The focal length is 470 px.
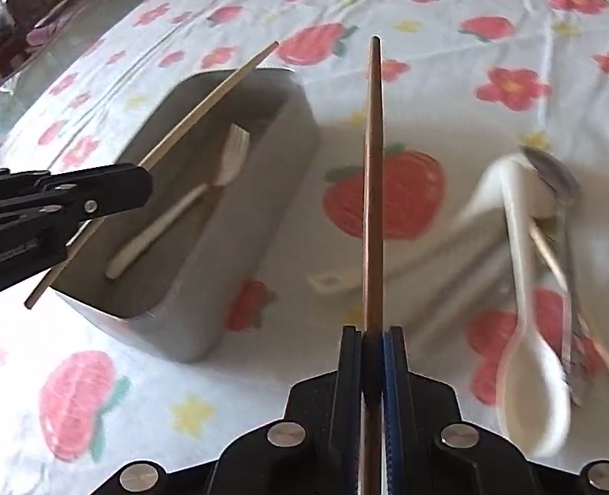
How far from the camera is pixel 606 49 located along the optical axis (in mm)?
320

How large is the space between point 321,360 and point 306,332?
0.77 inches

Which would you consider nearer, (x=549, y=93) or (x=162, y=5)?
(x=549, y=93)

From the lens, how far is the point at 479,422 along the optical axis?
200 mm

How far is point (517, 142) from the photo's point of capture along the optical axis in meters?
0.29

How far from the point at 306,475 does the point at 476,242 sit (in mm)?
210

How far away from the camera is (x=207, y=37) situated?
0.53 meters

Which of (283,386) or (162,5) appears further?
(162,5)

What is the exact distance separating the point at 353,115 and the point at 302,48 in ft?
0.45

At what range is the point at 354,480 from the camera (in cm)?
7.4

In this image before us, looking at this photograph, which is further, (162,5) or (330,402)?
(162,5)

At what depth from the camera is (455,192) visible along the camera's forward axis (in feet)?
0.93

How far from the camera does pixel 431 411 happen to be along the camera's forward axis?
0.09 meters

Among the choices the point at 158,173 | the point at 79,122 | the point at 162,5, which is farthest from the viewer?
the point at 162,5

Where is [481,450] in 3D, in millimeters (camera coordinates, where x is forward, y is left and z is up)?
(73, -30, -36)

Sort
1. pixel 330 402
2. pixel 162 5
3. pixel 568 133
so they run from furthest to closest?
pixel 162 5 > pixel 568 133 > pixel 330 402

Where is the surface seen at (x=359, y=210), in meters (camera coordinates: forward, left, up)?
(0.298, -0.035, 0.024)

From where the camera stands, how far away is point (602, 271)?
219mm

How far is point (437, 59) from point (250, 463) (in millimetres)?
376

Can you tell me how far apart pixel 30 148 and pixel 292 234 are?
0.43m

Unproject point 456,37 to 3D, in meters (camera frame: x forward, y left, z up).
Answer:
(0.383, -0.134, 0.192)

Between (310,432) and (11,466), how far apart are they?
12.02 inches

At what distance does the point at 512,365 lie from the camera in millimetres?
203
